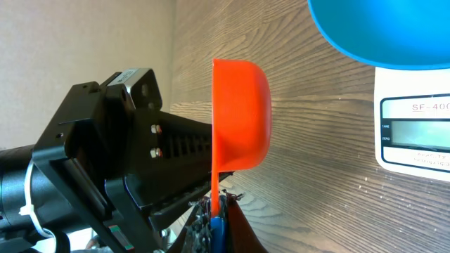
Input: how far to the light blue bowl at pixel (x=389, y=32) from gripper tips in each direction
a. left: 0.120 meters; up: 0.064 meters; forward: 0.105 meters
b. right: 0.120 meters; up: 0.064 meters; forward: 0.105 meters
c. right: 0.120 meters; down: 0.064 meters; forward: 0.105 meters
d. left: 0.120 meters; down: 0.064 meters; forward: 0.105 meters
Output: b.
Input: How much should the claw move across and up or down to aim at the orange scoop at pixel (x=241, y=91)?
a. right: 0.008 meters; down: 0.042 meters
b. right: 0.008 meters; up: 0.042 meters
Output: b.
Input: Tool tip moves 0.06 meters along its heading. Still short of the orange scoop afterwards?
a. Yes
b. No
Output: b.
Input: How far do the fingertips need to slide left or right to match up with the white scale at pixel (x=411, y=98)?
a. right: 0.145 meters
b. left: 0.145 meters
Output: a.
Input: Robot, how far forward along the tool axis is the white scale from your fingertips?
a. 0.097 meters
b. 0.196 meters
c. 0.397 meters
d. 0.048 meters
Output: a.
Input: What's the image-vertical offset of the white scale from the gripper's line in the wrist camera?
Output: Up: 0.017 meters
